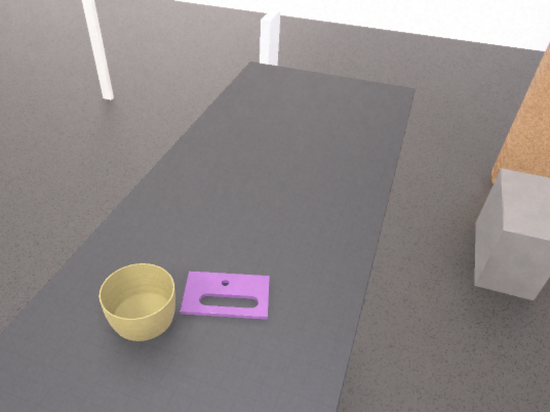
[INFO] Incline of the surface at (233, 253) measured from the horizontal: 0 deg
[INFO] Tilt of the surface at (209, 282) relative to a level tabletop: 0 deg
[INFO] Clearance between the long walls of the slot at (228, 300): 3.1 centimeters
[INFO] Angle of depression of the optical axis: 39 deg
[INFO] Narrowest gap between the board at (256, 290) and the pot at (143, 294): 1.1 centimeters
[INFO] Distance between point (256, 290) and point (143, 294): 22.6 centimeters
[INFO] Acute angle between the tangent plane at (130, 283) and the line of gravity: 8 deg
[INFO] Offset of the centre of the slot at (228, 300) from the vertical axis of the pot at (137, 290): 16.6 centimeters
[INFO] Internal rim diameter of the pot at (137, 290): 12.9 centimeters
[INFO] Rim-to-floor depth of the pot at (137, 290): 7.4 centimeters
